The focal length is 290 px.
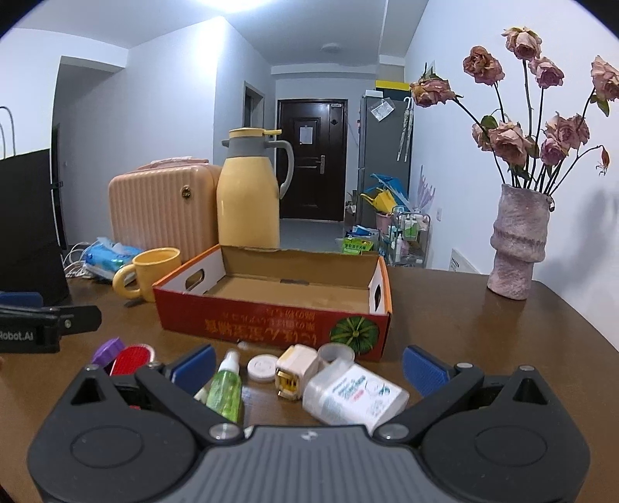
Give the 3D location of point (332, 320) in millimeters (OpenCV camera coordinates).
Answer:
(25, 49, 335)

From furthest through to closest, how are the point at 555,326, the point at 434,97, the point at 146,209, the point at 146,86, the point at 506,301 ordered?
the point at 146,86
the point at 146,209
the point at 506,301
the point at 555,326
the point at 434,97

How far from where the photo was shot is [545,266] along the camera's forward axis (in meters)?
0.625

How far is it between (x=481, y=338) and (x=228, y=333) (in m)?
0.383

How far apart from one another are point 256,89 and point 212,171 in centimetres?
365.7

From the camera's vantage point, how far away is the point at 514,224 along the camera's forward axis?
0.471 m

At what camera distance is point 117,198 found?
22.79 inches

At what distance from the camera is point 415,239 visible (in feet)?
6.376

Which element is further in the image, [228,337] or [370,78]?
[370,78]

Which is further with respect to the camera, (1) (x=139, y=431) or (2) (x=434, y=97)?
(2) (x=434, y=97)

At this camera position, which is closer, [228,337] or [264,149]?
[228,337]

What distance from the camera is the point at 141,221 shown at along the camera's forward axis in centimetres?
59.5

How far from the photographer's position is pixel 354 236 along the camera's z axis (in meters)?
2.964

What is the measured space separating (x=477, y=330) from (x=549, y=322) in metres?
0.204

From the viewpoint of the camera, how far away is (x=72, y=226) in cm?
314.3

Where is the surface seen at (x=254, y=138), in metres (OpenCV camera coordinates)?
(-0.115, -0.292, 0.539)

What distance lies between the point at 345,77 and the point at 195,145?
290.1 centimetres

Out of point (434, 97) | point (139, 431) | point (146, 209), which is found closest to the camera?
point (139, 431)

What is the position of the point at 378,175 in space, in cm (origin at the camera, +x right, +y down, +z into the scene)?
(67.6, -102.7, 266.4)

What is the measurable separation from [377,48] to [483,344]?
4.127 meters

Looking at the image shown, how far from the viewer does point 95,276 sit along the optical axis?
0.551 metres

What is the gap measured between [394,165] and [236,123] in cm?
189.3

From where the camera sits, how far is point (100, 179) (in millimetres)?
2818
